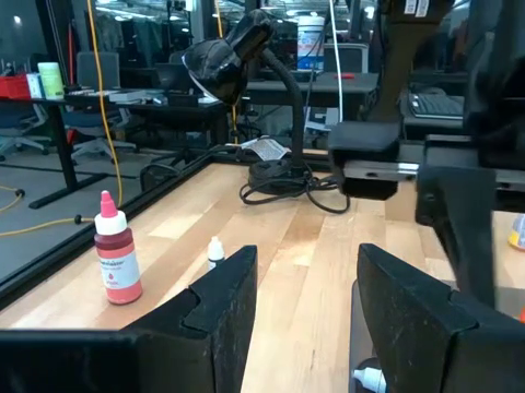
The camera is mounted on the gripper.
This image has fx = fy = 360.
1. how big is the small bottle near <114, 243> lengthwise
approximately 4.6 inches
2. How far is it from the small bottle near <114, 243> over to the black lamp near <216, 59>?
approximately 15.6 inches
